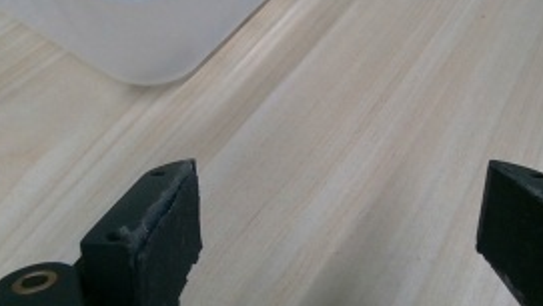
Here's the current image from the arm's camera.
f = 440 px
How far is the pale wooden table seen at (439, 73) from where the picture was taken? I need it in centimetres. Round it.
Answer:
18 cm
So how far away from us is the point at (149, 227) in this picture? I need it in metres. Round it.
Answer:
0.07 m
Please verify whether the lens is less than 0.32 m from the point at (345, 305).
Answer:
yes
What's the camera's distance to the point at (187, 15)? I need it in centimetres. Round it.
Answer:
14 cm
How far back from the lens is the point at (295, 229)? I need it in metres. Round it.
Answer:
0.15 m
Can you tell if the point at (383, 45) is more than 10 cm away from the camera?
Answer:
yes
